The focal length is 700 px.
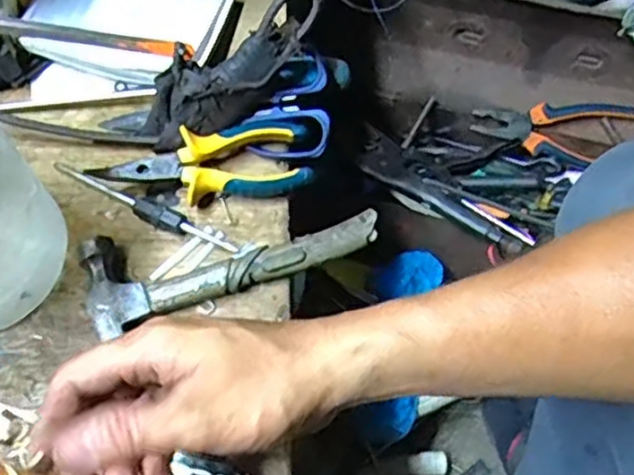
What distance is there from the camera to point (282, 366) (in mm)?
308

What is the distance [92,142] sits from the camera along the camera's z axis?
0.540 m

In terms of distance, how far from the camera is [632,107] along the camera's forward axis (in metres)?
0.783

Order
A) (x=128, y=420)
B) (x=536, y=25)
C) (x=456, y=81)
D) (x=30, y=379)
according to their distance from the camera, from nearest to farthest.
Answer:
(x=128, y=420)
(x=30, y=379)
(x=536, y=25)
(x=456, y=81)

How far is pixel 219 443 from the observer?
0.294 m

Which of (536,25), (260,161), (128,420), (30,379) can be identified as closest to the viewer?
(128,420)

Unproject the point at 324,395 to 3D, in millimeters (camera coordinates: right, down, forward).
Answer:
(3, 70, 311)

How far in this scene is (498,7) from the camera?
2.482ft

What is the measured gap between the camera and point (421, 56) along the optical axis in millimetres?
831

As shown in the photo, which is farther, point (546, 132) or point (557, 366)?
point (546, 132)

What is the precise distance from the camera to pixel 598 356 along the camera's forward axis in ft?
1.055

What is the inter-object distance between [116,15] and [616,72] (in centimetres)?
54.0

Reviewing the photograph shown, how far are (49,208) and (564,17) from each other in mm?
557

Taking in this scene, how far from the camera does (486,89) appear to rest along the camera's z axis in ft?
2.774

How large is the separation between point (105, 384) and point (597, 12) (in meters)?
0.634

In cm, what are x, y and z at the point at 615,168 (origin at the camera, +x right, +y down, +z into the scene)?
(19.0, -4.4, 44.7)

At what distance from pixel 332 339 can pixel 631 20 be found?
0.547 metres

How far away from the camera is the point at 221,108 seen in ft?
1.666

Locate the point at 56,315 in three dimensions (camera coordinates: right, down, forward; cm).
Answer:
(-18.4, 5.5, 49.5)

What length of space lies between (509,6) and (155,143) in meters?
0.433

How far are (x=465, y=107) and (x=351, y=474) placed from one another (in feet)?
1.486

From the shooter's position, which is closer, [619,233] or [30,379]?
[619,233]

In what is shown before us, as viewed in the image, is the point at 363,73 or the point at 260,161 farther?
the point at 363,73
